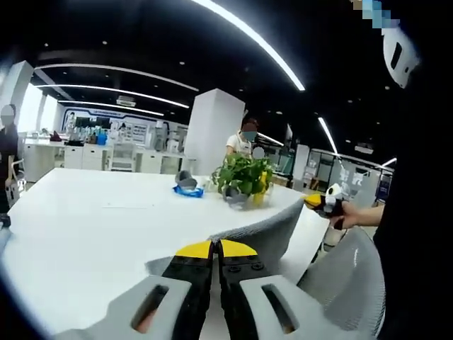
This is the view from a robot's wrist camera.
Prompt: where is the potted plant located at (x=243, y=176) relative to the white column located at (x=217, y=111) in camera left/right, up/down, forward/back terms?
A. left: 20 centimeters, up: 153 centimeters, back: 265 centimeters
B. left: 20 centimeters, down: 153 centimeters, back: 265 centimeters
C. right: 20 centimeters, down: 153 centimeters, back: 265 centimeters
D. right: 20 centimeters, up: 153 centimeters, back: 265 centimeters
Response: C

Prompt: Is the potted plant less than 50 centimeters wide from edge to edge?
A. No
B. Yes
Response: B

